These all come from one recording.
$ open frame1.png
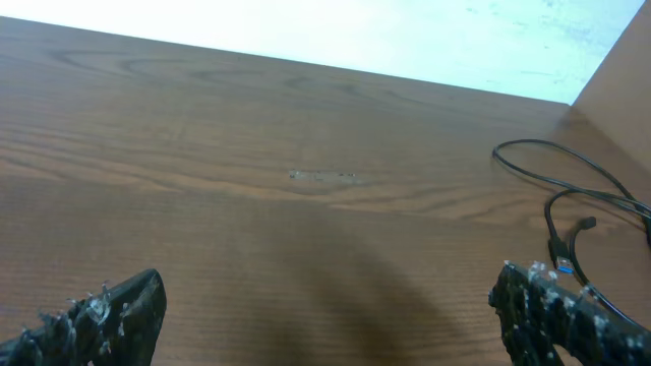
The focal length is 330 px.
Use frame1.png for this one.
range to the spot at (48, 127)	34.9 centimeters
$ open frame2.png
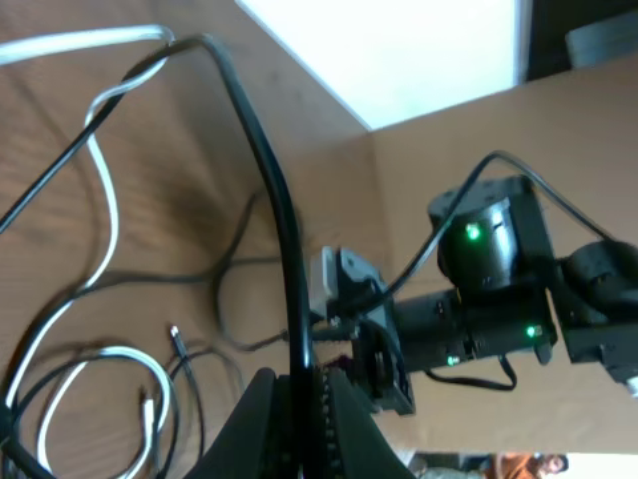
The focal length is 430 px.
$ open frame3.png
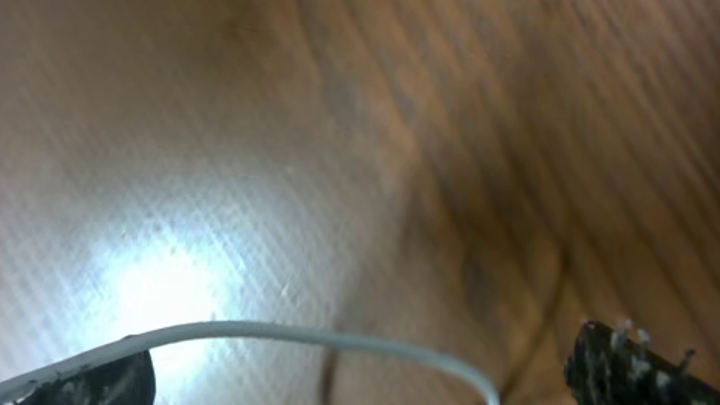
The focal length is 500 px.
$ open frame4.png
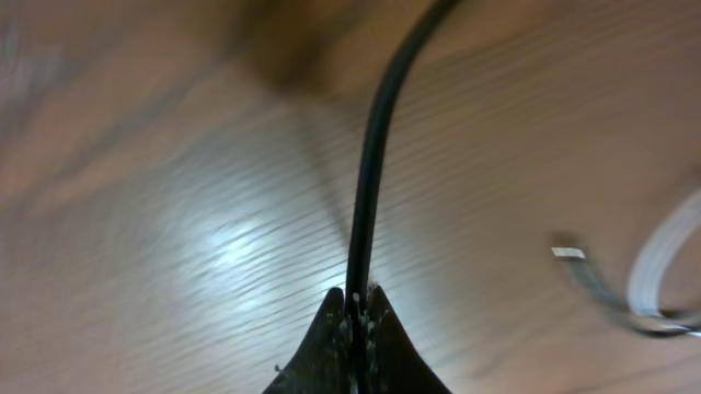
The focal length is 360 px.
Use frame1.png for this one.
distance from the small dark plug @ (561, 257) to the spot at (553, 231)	3.7 centimeters
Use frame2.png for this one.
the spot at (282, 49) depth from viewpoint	70.6 centimeters
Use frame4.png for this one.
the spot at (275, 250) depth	16.3 centimeters
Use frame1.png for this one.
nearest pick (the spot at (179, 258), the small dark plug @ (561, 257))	the spot at (179, 258)
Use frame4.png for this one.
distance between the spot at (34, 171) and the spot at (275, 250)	9.9 centimeters
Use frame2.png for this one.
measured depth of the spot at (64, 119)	30.3 centimeters
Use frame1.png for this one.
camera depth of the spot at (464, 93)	59.8 centimeters
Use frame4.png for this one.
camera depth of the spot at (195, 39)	12.9 centimeters
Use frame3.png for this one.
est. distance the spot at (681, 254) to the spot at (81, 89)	22.9 centimeters
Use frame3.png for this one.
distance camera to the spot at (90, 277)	19.4 centimeters
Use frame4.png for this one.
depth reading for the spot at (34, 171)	13.7 centimeters
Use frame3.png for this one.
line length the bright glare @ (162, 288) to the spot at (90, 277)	3.1 centimeters
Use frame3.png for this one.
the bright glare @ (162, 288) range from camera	19.1 centimeters
